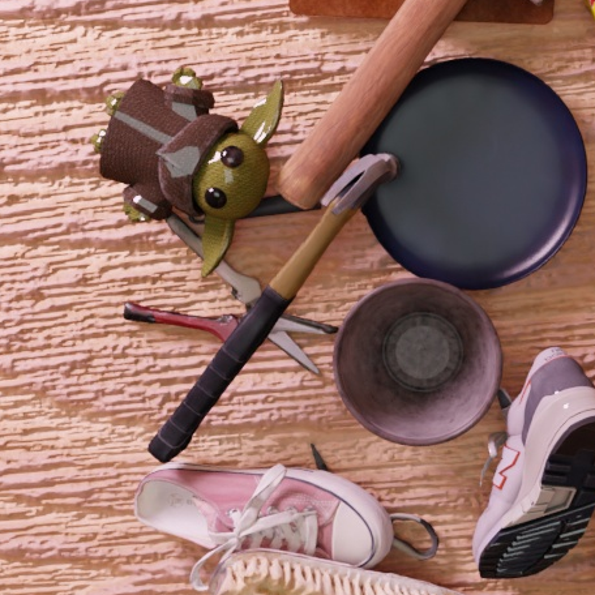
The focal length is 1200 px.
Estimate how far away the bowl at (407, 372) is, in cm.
104.7
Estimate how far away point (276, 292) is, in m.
1.012
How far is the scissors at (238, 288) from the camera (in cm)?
108.0
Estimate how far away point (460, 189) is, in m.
1.040
